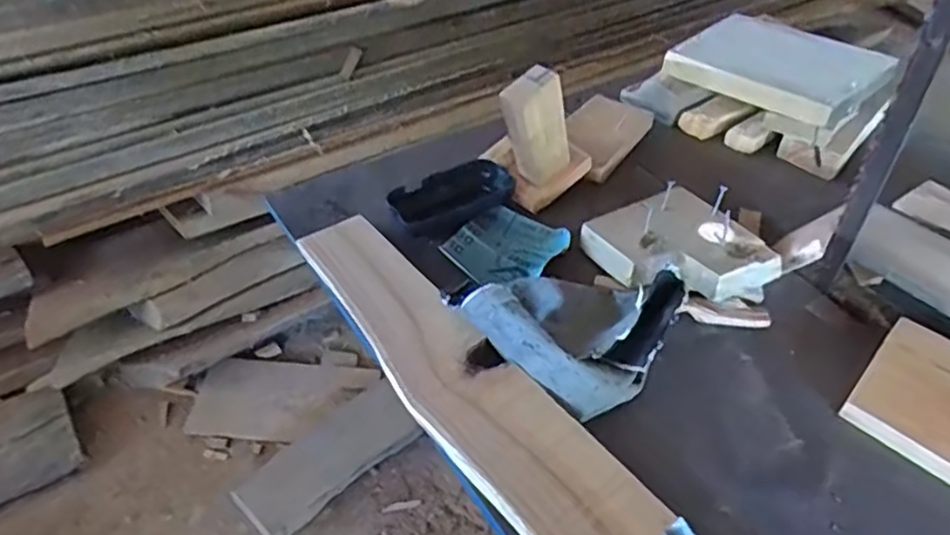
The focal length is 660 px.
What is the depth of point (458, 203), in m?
0.548
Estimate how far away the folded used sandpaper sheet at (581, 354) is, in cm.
44.1
